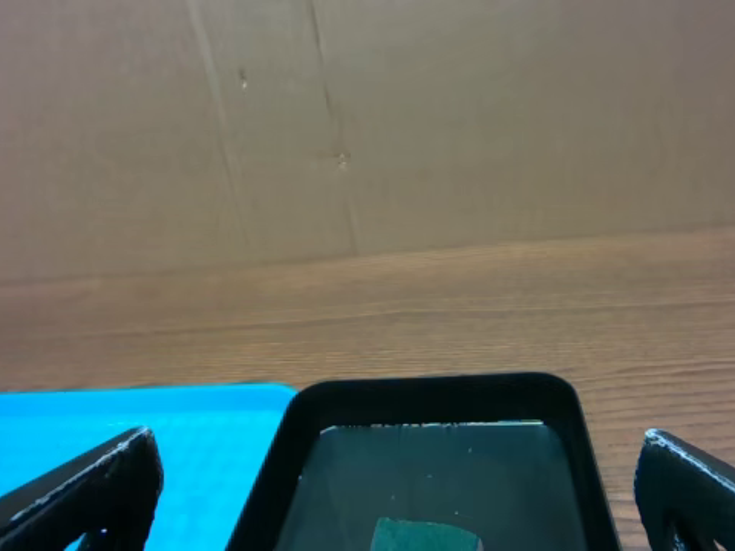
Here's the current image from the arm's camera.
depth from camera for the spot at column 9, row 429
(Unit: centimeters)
44.5

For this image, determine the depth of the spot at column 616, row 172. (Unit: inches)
21.9

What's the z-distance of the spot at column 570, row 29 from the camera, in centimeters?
50.6

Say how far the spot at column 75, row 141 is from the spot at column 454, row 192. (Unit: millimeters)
499

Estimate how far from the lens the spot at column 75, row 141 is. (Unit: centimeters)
67.0

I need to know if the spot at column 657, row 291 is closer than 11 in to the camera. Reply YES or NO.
NO

